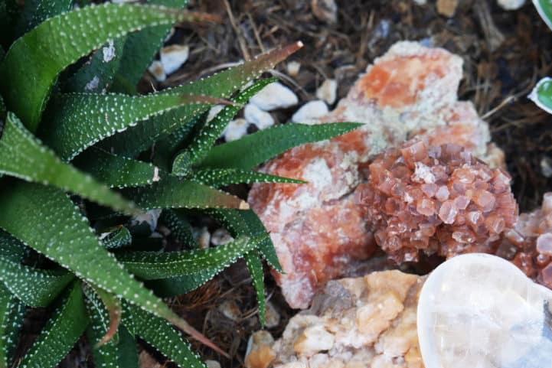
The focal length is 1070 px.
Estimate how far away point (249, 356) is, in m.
0.383
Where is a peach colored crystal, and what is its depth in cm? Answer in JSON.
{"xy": [343, 161], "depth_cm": 39.8}
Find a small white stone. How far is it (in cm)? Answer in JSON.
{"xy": [274, 97], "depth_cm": 41.3}
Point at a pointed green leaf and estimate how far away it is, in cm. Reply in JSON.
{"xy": [202, 89], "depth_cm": 33.3}
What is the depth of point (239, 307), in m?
0.399
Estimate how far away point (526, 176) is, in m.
0.436
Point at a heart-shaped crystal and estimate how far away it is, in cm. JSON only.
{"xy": [493, 335], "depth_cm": 36.7}
